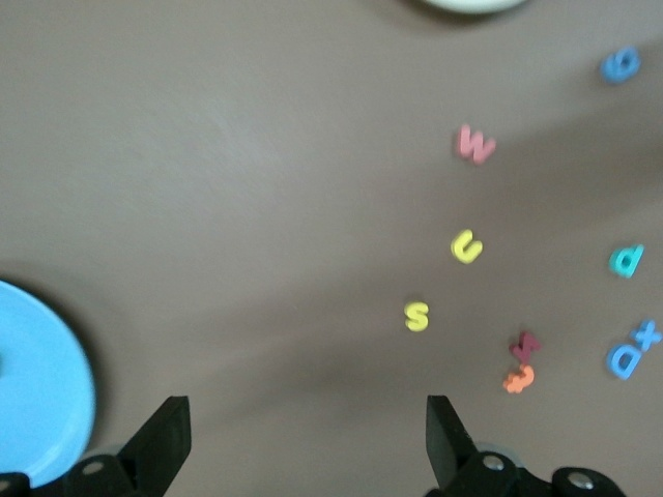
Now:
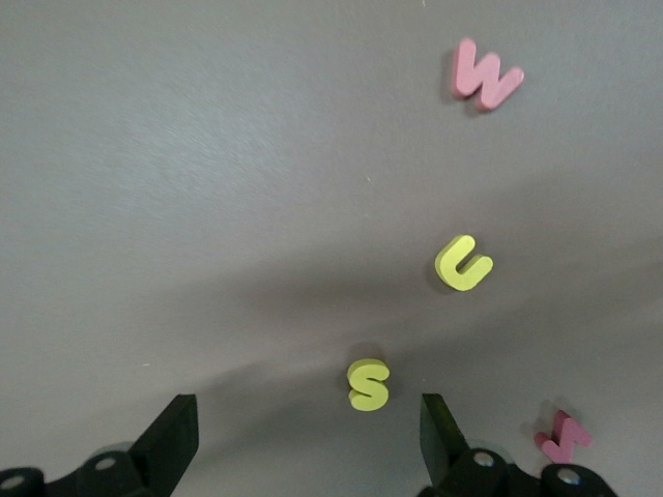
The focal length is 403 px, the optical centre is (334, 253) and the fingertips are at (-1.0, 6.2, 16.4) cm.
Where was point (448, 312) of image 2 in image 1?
[458, 276]
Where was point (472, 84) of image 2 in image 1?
[469, 151]
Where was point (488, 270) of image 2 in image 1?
[480, 250]
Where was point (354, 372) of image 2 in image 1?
[408, 308]
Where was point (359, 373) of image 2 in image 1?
[411, 308]
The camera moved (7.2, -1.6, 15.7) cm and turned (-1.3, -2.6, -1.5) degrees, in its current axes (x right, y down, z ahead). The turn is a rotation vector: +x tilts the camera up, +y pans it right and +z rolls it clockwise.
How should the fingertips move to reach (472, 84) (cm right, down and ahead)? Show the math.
In image 1: (469, 151)
Lens distortion: small
Without the rotation = (469, 151) rotated by (1.3, 2.6, 1.5) degrees = (493, 143)
Parallax in y = 143 - 84 = 59 px
Pixels from centre = 143 - 253 = -110 px
Depth = (focal length * move down - pixels from centre * move ahead) / parallax = (403 * (-1.6) - (-110) * 15.7) / 59 = (-644.8 - (-1727)) / 59 = 1082.2 / 59 = 18.3 cm
Right of the camera = (x - centre x) * depth / focal length = (472 - 334) * 18.3 / 403 = 6.3 cm
Down from the camera = (y - centre y) * depth / focal length = (84 - 253) * 18.3 / 403 = -7.7 cm
From the fingertips = (right, down, depth) - fingertips = (6.3, -7.7, 18.3) - (-1.0, 6.2, 16.4) = (7.3, -13.9, 1.9) cm
Between the fingers? no
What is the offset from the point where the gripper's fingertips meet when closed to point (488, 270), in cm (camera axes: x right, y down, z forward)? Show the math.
In image 1: (480, 250)
Lens distortion: small
Without the rotation = (480, 250) rotated by (1.3, 2.6, 1.5) degrees = (501, 245)
Parallax in y = 245 - 270 = -25 px
Pixels from centre = 245 - 253 = -8 px
Depth = (focal length * move down - pixels from centre * move ahead) / parallax = (403 * (-1.6) - (-8) * 15.7) / (-25) = (-644.8 - (-125.6)) / (-25) = -519.2 / (-25) = 20.8 cm
Right of the camera = (x - centre x) * depth / focal length = (488 - 334) * 20.8 / 403 = 7.9 cm
Down from the camera = (y - centre y) * depth / focal length = (270 - 253) * 20.8 / 403 = 0.9 cm
From the fingertips = (right, down, depth) - fingertips = (7.9, 0.9, 20.8) - (-1.0, 6.2, 16.4) = (8.9, -5.3, 4.4) cm
Between the fingers? no
